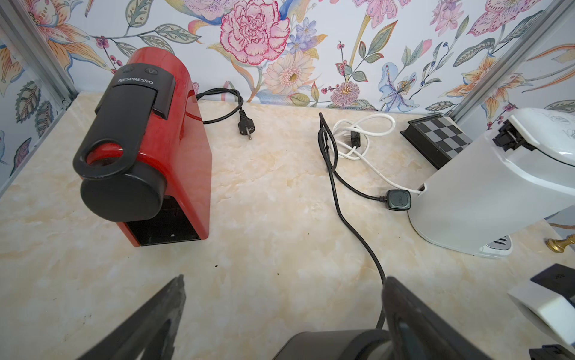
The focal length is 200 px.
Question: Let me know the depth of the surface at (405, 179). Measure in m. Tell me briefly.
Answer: Somewhere near 0.495m.

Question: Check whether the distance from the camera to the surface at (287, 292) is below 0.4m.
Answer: yes

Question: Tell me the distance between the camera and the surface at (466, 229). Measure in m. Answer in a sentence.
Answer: I'd estimate 0.351m.

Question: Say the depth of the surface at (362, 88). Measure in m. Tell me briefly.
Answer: About 0.622m.

